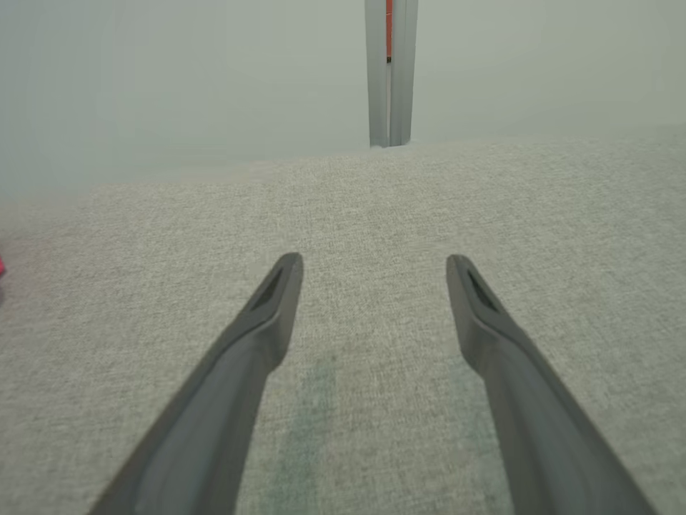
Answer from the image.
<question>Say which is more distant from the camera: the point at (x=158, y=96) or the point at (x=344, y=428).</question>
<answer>point at (x=158, y=96)</answer>
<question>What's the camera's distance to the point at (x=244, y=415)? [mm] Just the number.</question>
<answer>71</answer>
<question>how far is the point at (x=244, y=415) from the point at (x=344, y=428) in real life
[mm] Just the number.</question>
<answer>50</answer>
